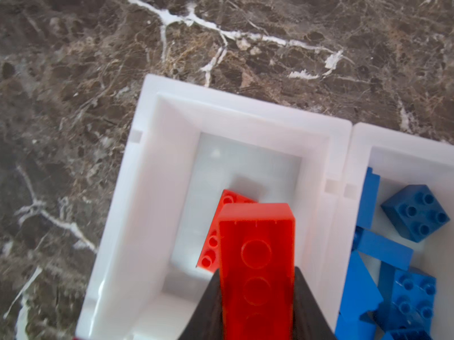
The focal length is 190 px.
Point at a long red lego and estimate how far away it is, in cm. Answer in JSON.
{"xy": [255, 227], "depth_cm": 7.6}
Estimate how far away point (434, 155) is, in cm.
9.9
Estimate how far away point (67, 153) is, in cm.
19.2
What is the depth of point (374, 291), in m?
0.14
